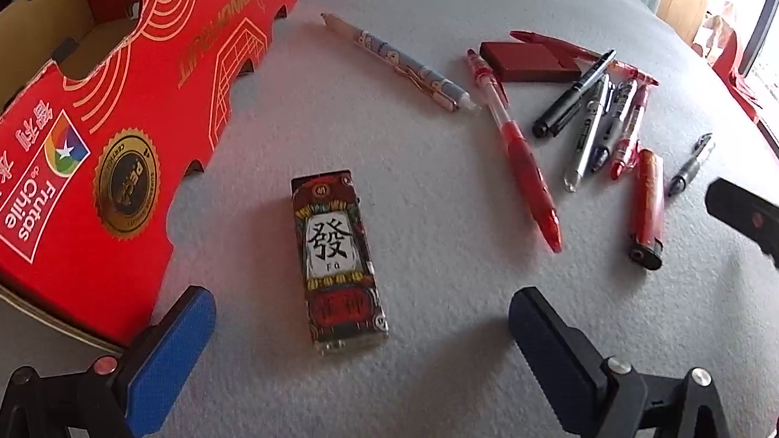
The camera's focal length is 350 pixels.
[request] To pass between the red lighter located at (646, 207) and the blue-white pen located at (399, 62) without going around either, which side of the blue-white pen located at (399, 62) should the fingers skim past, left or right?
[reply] right
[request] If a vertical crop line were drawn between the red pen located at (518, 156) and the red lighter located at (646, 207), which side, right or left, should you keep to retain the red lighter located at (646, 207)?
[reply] right
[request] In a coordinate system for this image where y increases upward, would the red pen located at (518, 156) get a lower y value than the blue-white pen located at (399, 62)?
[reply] yes
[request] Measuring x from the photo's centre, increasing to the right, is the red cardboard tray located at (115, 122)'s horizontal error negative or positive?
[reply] negative
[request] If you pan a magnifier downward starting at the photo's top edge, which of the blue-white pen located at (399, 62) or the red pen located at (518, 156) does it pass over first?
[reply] the blue-white pen
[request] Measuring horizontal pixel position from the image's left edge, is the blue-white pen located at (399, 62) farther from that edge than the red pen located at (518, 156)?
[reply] no
